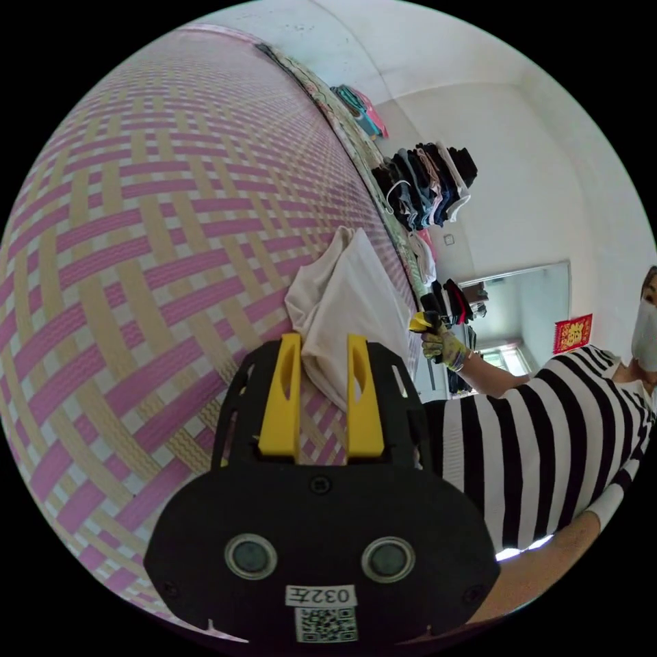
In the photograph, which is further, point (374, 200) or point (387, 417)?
point (374, 200)

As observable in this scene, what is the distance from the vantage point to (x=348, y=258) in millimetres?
283

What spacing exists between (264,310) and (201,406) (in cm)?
9.3

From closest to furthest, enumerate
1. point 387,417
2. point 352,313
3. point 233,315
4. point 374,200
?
point 387,417 < point 233,315 < point 352,313 < point 374,200

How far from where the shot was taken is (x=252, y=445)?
0.06 m

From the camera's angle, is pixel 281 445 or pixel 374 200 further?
pixel 374 200

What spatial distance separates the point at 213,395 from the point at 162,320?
0.191ft

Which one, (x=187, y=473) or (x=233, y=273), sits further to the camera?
(x=233, y=273)

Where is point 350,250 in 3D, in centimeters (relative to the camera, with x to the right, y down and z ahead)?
(3.1, -14.1, 29.6)

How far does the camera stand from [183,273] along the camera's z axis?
0.347 ft

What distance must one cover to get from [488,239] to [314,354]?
9.730ft

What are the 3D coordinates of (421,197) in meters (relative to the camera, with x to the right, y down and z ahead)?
(0.430, -0.659, 0.716)

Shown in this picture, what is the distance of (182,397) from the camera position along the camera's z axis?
93mm

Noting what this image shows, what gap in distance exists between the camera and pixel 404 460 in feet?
0.19

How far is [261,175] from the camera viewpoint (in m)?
0.18

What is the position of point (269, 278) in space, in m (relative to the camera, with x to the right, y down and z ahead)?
(-0.059, -0.055, 0.173)

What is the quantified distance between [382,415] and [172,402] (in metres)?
0.12

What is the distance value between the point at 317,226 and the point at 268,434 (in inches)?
11.48

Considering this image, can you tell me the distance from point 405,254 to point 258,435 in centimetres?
93.3

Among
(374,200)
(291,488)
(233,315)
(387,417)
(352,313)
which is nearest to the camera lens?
(291,488)

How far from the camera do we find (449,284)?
2104 mm

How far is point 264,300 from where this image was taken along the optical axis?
0.16 metres

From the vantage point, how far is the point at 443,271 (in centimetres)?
239.9
